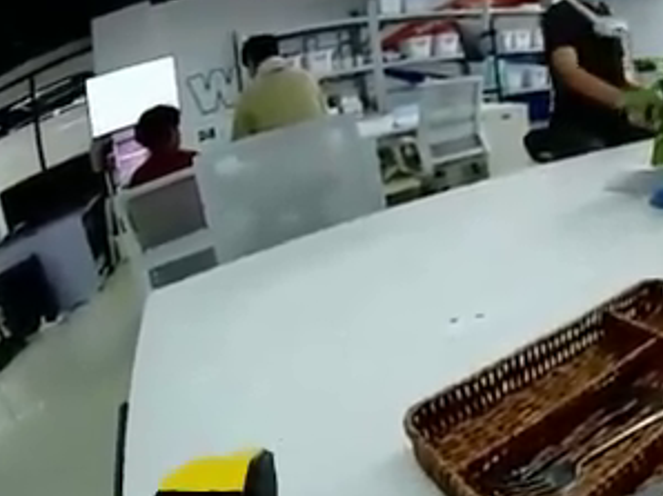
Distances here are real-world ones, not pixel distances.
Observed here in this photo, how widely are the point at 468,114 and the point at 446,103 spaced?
0.568ft

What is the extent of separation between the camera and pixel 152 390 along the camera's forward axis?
0.65 m

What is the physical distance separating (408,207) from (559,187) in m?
0.38

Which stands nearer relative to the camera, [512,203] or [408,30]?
[512,203]

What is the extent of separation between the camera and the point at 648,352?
0.37 metres

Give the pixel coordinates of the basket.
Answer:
(481,432)

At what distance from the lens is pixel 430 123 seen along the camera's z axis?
109.12 inches

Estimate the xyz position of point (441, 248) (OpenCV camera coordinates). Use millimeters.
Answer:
(204, 0, 852)

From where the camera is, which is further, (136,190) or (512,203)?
(136,190)

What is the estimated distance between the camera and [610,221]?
77.4cm

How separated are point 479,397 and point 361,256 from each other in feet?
1.70

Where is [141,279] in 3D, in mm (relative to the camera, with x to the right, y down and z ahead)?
(-843, 122, 1916)

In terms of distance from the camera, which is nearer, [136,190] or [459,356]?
[459,356]

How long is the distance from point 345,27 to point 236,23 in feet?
3.95

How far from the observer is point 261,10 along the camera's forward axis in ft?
15.10

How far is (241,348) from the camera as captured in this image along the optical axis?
69.4cm

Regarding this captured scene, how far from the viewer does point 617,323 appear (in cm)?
42.4

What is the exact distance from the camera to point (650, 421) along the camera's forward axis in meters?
0.32
